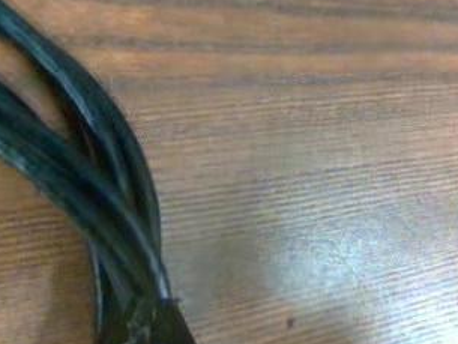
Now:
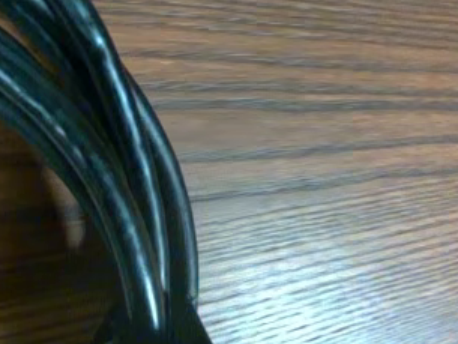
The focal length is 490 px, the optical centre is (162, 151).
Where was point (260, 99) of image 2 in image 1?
[268, 3]
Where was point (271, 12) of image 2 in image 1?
out of view
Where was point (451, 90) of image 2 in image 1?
[451, 4]
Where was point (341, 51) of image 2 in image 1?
out of view
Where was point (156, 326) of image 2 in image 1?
on the gripper
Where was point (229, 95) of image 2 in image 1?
out of view
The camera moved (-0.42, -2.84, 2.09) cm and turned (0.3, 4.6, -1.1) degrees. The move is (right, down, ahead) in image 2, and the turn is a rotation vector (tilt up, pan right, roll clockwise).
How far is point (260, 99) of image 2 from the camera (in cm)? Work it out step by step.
Match in image 1: (268, 3)
Lens distortion: small
With the camera's turn undone = (268, 3) rotated by (-0.3, -4.6, 1.1) degrees = (230, 10)
Parallax in y = 10 - 99 = -89 px
Pixels from centre = 10 - 151 = -141 px
Depth = (focal length × move down - pixels from centre × move ahead) / parallax = (490 × (-2.84) - (-141) × 2.09) / (-89) = (-1391.6 - (-294.69)) / (-89) = -1096.91 / (-89) = 12.3 cm
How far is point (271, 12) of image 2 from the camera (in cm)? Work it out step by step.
Match in image 1: out of view, so can't triangulate
Depth ≈ 12.1 cm
